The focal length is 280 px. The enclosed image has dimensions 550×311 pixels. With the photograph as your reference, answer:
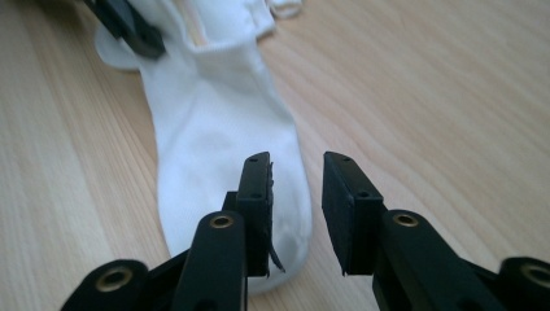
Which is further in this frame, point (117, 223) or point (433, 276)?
point (117, 223)

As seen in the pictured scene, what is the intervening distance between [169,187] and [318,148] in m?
0.088

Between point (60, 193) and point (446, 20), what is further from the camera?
point (446, 20)

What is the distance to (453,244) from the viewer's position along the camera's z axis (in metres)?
0.151

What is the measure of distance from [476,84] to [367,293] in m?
0.182

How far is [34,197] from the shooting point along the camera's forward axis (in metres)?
0.144

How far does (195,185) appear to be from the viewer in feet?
0.466

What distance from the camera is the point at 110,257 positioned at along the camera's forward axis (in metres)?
0.134

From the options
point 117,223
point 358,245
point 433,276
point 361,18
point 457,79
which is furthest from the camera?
point 361,18

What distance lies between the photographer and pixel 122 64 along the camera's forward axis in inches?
7.60

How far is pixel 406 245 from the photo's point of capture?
6.1cm

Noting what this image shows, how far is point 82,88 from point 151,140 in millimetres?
63

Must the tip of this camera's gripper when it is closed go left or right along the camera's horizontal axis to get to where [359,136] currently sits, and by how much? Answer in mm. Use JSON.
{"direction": "right", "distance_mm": 46}

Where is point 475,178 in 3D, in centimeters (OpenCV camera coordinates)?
(12.4, 1.4, 17.3)

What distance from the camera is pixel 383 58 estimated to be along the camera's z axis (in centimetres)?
22.1

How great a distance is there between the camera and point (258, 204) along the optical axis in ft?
0.244

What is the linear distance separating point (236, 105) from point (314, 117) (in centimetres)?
5.1

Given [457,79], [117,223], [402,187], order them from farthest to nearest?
1. [457,79]
2. [402,187]
3. [117,223]

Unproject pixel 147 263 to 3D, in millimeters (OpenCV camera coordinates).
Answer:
(-59, 51, 130)

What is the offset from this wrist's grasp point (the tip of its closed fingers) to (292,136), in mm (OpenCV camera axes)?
(2, -18, 59)

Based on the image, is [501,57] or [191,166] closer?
[191,166]

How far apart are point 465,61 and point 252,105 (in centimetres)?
18.1

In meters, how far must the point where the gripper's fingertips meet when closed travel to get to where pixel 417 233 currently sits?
0.055

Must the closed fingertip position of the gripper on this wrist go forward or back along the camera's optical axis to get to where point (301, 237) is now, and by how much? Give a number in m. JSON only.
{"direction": "forward", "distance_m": 0.020}

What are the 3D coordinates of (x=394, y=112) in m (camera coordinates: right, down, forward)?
(0.083, -0.030, 0.194)

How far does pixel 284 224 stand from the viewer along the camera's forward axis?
0.132m

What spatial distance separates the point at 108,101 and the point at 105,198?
0.067 metres
